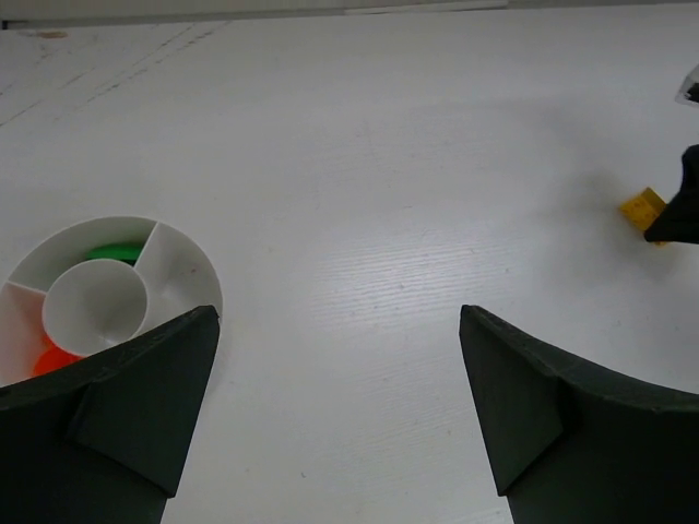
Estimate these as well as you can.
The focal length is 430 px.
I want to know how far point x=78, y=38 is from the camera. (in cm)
46.1 centimeters.
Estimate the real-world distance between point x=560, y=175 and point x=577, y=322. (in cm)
17.6 centimeters.
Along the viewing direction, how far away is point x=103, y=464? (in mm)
82 millimeters.
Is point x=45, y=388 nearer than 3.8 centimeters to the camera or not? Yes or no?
No.
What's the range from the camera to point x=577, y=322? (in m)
0.438 meters.
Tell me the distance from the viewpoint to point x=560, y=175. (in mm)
498 millimeters.
